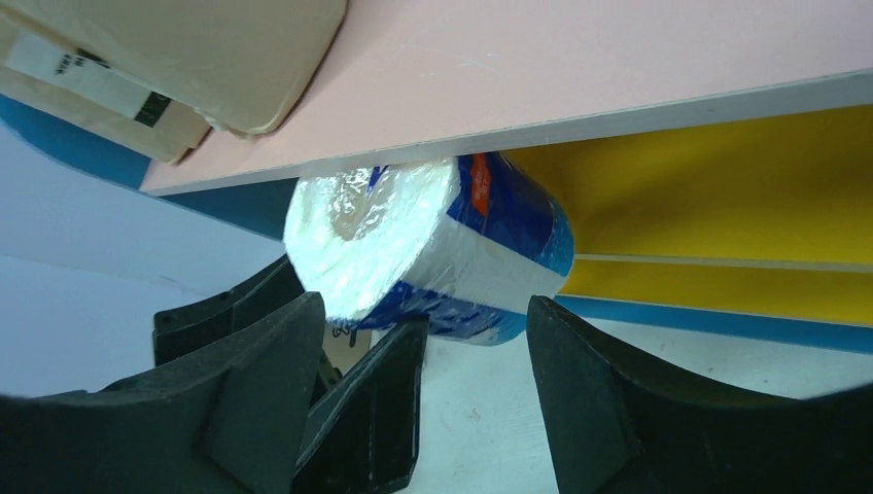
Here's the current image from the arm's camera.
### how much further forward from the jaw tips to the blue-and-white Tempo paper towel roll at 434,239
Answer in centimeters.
About 2.6 cm, forward only.

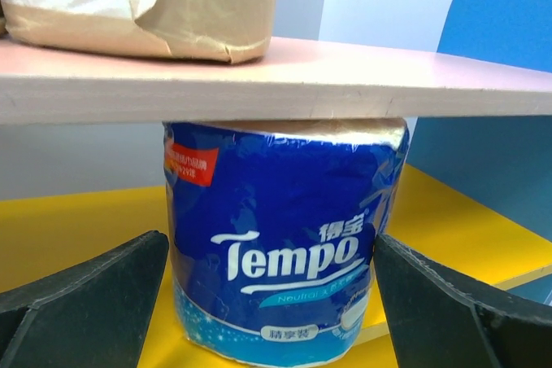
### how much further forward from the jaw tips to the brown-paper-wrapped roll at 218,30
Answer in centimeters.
About 3.0 cm, forward only.

